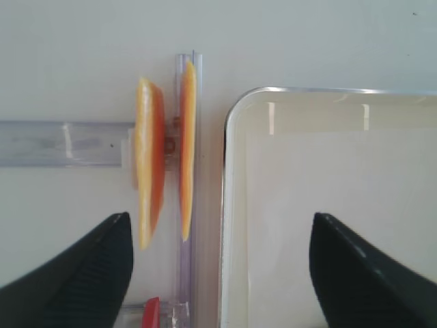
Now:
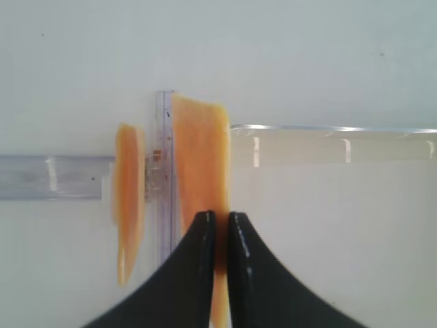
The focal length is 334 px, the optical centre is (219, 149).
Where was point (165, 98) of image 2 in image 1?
[185, 61]
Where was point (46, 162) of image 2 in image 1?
[63, 128]
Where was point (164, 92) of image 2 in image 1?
[183, 55]
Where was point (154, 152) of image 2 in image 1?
[174, 119]
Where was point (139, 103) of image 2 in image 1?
[157, 67]
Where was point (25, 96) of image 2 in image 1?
[41, 59]
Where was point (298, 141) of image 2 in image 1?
[317, 107]
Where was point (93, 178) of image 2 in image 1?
[112, 145]
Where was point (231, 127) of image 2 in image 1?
[251, 91]
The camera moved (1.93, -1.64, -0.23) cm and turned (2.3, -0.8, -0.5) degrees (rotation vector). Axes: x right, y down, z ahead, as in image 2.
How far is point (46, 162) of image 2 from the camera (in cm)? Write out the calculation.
Match in image 1: (63, 128)
Lens distortion: small
Corrected for the turn = (63, 128) rotated by (-2.3, 0.8, 0.5) degrees = (69, 140)
Disparity in x = 69 - 46 = 23 px
Pixels from centre = 69 - 219 = -150 px
Depth = (focal length × move right - pixels from centre × move ahead) / disparity = (334 × 1.93 - (-150) × (-0.23)) / 23 = (644.62 - 34.5) / 23 = 610.12 / 23 = 26.5 cm
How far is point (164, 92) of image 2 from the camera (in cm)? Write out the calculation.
Match in image 1: (183, 55)
Lens distortion: small
Corrected for the turn = (183, 55) rotated by (-2.3, 0.8, 0.5) degrees = (189, 69)
Disparity in x = 189 - 164 = 25 px
Pixels from centre = 189 - 219 = -30 px
Depth = (focal length × move right - pixels from centre × move ahead) / disparity = (334 × 1.93 - (-30) × (-0.23)) / 25 = (644.62 - 6.9) / 25 = 637.72 / 25 = 25.5 cm
